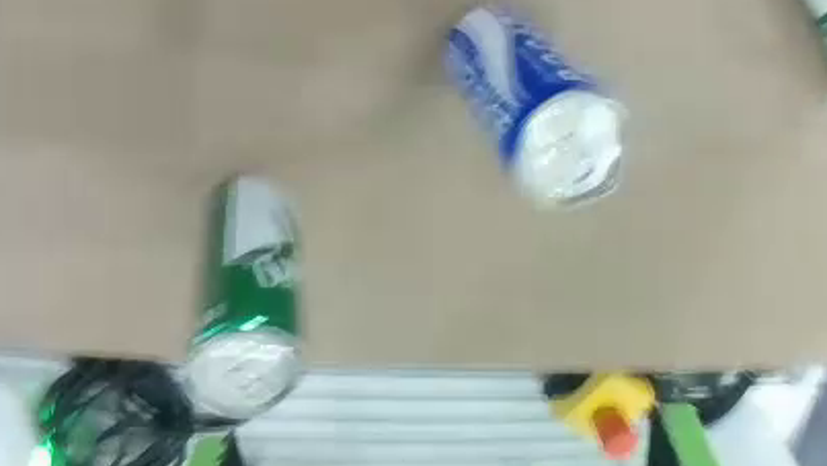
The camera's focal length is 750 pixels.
the green can near (243, 368) distance from viewpoint (inches): 12
